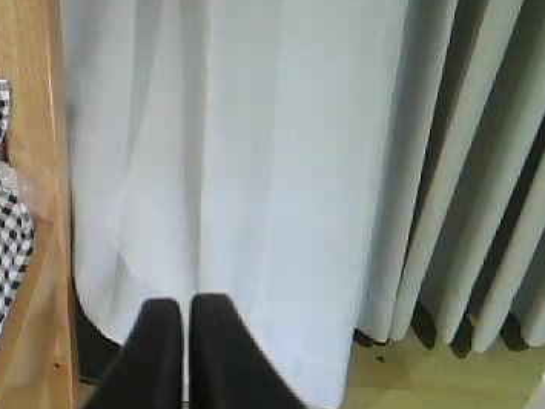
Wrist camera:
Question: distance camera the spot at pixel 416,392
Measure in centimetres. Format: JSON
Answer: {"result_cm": 133.8}

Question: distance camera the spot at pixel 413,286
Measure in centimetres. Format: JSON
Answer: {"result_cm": 129.5}

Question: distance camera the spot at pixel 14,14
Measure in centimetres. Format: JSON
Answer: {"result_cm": 76.8}

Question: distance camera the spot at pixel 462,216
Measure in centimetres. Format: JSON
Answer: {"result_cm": 125.8}

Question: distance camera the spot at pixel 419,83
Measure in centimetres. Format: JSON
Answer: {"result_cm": 105.7}

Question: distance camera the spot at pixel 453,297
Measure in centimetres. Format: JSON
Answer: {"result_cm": 132.0}

